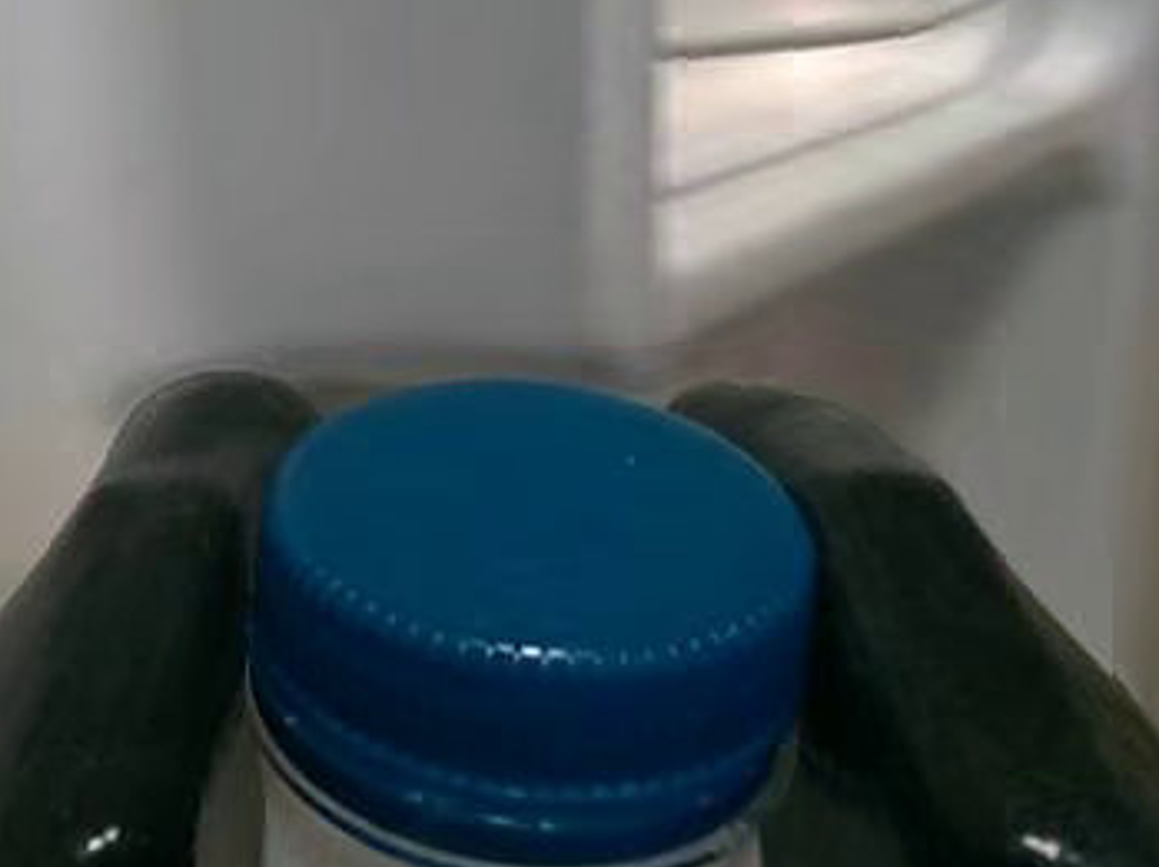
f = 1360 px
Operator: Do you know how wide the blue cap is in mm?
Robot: 27
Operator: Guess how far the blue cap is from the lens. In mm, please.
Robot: 64
